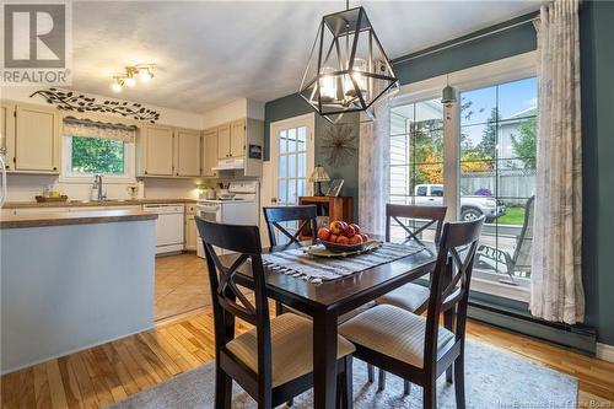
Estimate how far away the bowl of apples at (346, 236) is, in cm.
162.7
